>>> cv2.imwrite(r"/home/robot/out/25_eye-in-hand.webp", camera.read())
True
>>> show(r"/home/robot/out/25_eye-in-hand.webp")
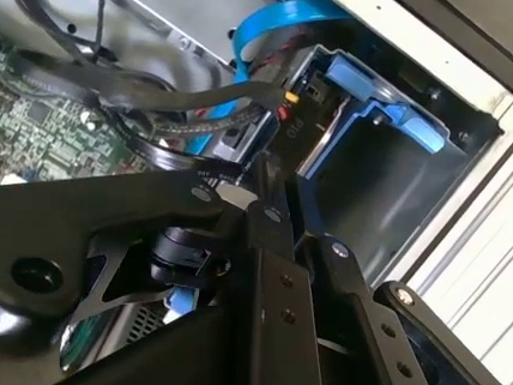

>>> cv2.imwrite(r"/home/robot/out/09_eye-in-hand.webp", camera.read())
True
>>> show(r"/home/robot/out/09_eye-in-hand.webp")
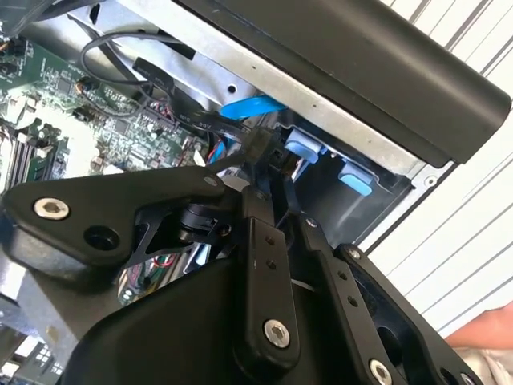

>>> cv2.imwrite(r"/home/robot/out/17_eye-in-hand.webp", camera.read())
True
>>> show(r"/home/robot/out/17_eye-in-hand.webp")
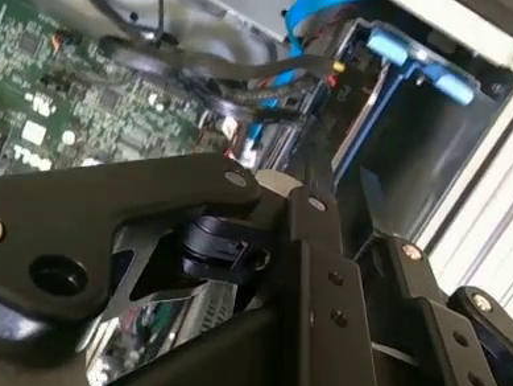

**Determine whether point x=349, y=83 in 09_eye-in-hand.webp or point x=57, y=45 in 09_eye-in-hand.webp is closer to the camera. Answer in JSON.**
{"result": "point x=349, y=83 in 09_eye-in-hand.webp"}

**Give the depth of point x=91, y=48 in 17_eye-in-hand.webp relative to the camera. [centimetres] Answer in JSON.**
{"result_cm": 35.5}

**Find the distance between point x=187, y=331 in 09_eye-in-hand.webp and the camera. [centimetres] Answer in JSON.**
{"result_cm": 6.6}

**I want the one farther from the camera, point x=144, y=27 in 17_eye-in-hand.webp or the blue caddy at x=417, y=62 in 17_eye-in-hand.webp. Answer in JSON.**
{"result": "point x=144, y=27 in 17_eye-in-hand.webp"}

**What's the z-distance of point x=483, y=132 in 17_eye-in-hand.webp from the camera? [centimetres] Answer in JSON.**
{"result_cm": 20.7}

